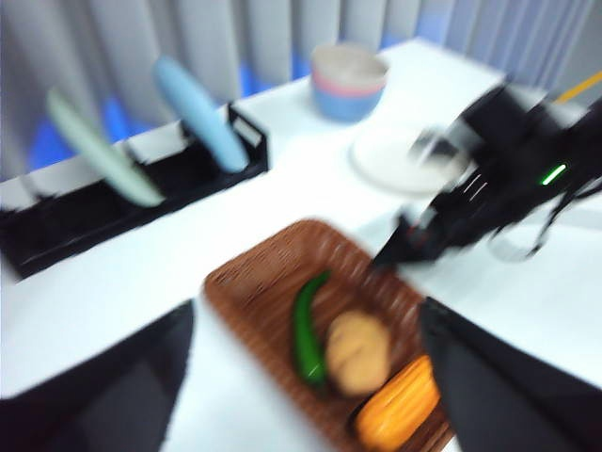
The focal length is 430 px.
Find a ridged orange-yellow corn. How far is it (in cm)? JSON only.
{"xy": [395, 416], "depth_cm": 40.4}
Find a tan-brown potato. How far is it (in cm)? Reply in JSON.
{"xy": [359, 351], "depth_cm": 44.5}
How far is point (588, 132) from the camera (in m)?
0.364
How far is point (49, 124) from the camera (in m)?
0.708
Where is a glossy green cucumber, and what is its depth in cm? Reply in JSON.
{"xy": [308, 331], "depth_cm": 49.8}
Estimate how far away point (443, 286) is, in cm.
58.7
